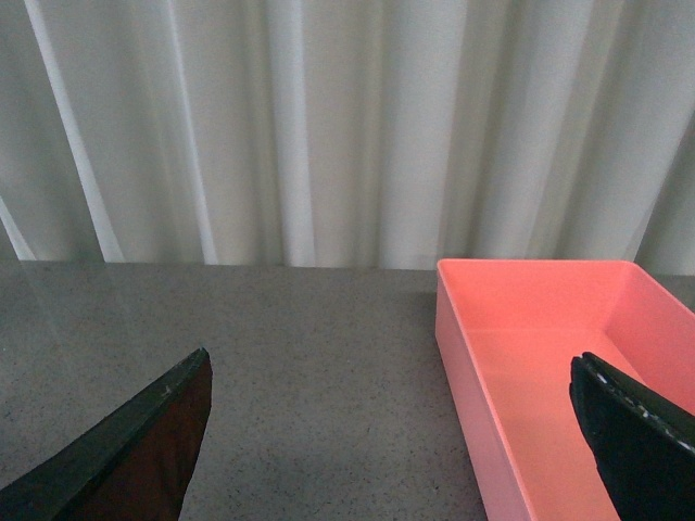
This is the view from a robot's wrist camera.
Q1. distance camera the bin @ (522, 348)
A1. 53.7 centimetres

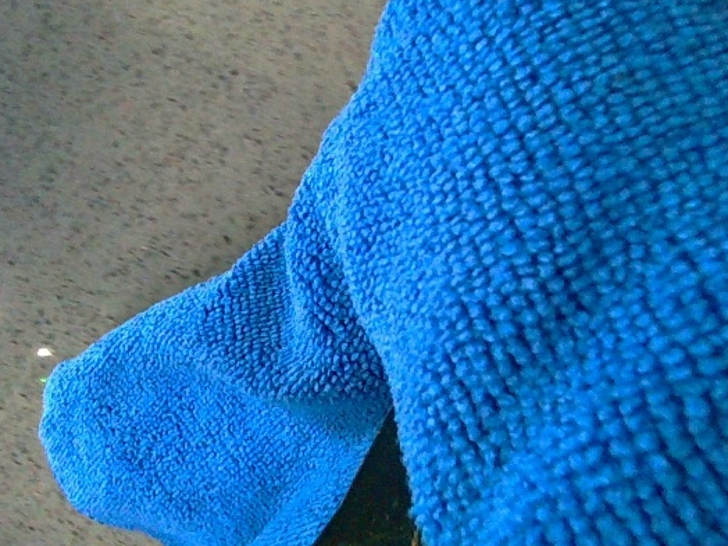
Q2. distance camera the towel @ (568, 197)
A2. 5.6 centimetres

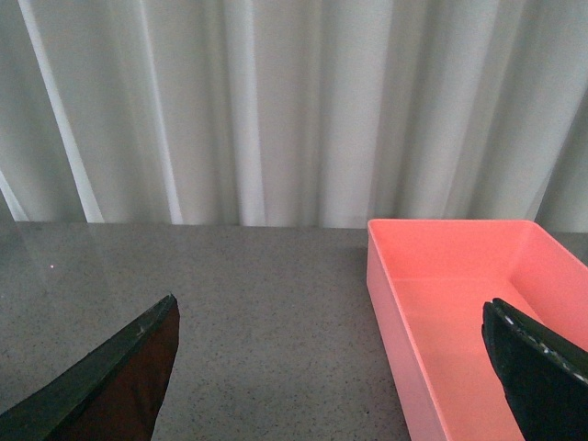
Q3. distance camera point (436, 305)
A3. 51.8 centimetres

